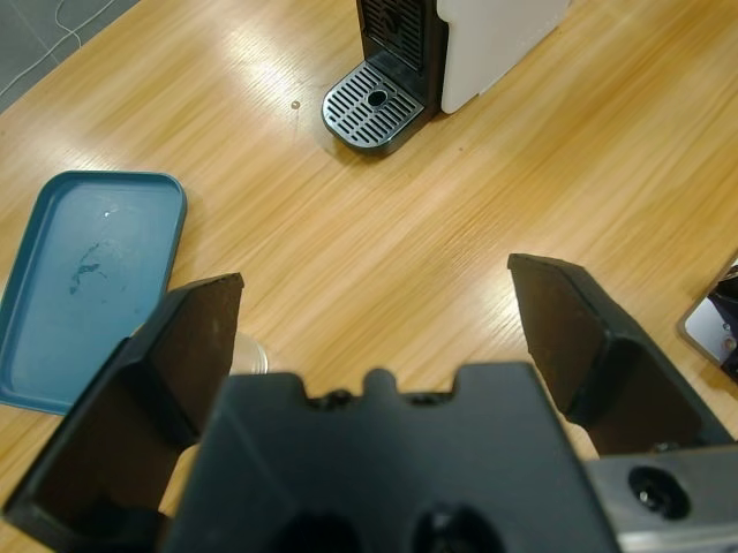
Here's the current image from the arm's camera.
Query: How far does pixel (314, 216) lie from the point of view of this shot?
Result: 33.1 cm
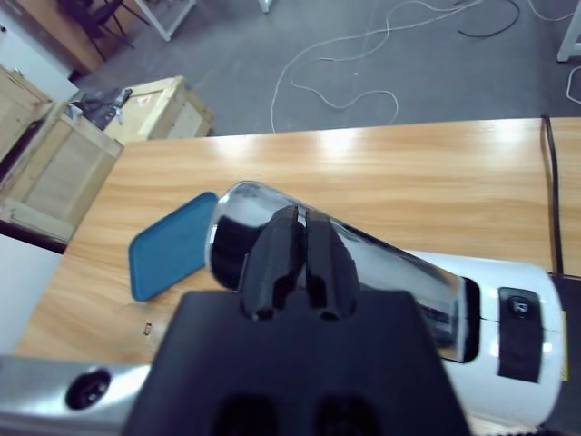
Query: How far does pixel (144, 119) lie from the point of view of this shot?
Result: 166.1 cm
